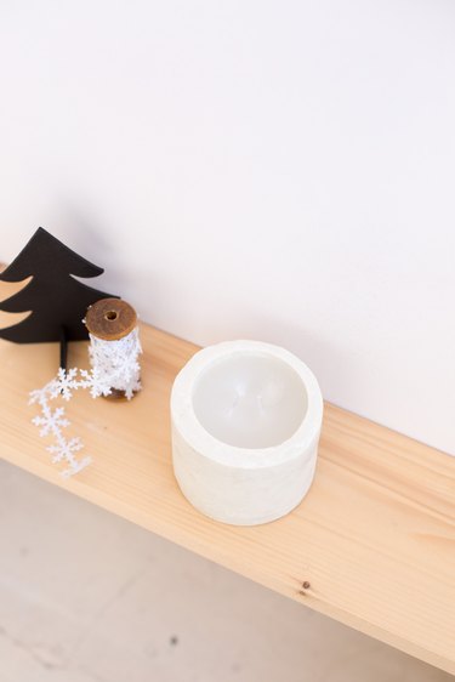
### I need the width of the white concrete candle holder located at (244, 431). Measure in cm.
10.0 cm

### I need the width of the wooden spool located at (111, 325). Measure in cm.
3.5 cm

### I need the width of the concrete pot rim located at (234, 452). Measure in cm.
10.1 cm

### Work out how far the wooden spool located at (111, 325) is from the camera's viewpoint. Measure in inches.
32.5 in

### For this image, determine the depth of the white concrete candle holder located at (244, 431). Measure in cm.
84.8 cm

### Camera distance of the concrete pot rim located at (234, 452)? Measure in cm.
77.1 cm

